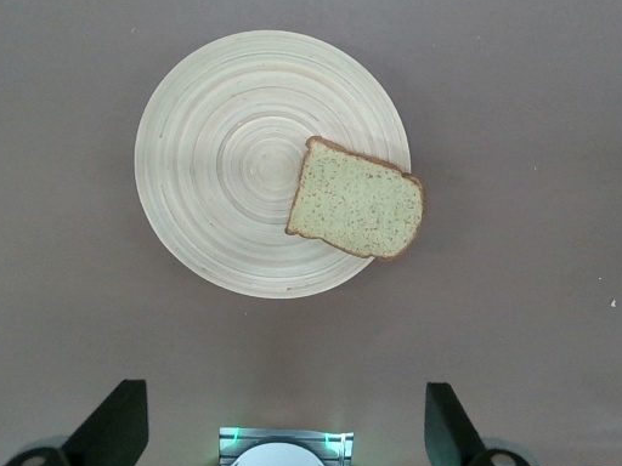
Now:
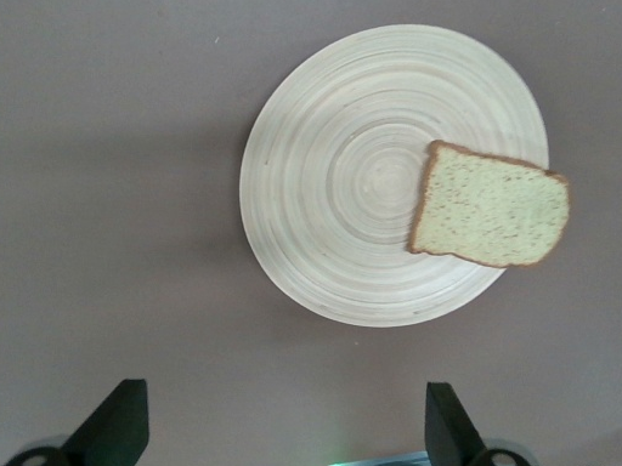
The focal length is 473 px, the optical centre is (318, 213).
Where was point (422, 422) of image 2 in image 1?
[306, 401]
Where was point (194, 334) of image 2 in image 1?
[102, 281]
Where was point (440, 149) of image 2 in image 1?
[313, 143]
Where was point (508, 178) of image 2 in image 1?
[370, 176]
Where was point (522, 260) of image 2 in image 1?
[382, 252]
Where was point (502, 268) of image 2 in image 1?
[367, 258]
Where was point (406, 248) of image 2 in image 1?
[285, 229]
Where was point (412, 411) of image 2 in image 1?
[297, 389]
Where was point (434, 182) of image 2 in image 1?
[307, 172]
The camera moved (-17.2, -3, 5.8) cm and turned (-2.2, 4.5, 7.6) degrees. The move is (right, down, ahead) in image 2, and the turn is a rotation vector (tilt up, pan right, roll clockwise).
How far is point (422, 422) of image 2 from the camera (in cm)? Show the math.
In image 1: (306, 401)
Lens distortion: small
With the camera's turn undone = (306, 401) rotated by (2.2, -4.5, -7.6) degrees = (293, 383)
Parallax in x = 293 - 422 = -129 px
Pixels from centre = 293 - 318 = -25 px
Depth = (focal length * move right - pixels from centre * move ahead) / parallax = (473 * (-17.2) - (-25) * 5.8) / (-129) = (-8135.6 - (-145)) / (-129) = -7990.6 / (-129) = 61.9 cm
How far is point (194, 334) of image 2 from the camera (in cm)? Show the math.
In image 1: (102, 281)
Lens distortion: small
With the camera's turn undone = (102, 281) rotated by (2.2, -4.5, -7.6) degrees = (67, 296)
Parallax in x = 67 - 194 = -127 px
Pixels from centre = 67 - 318 = -251 px
Depth = (focal length * move right - pixels from centre * move ahead) / parallax = (473 * (-17.2) - (-251) * 5.8) / (-127) = (-8135.6 - (-1455.8)) / (-127) = -6679.8 / (-127) = 52.6 cm
